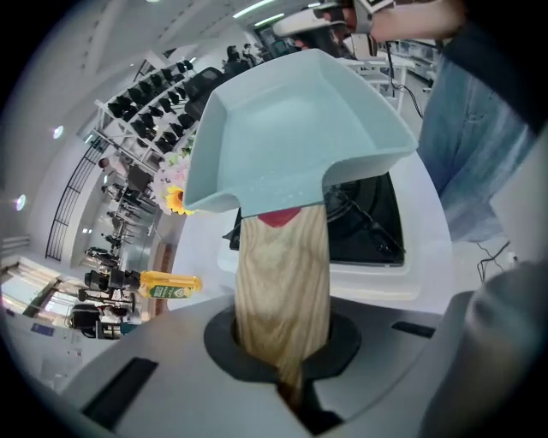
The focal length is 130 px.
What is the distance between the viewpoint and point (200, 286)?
27.7cm

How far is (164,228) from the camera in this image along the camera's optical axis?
1.894 meters

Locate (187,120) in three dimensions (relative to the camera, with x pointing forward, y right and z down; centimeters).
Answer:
(137.4, -129.8, -145.8)

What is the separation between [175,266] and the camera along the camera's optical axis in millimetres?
364

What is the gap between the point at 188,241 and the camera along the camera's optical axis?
366 mm

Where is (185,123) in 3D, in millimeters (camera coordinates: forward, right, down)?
(1393, -1330, -1416)

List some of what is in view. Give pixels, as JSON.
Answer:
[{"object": "handle", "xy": [282, 275]}, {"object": "pan", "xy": [291, 138]}]

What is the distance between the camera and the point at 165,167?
0.852 feet

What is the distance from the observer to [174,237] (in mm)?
1710

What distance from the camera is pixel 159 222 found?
2.028 metres

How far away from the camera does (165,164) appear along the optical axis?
26.1 centimetres
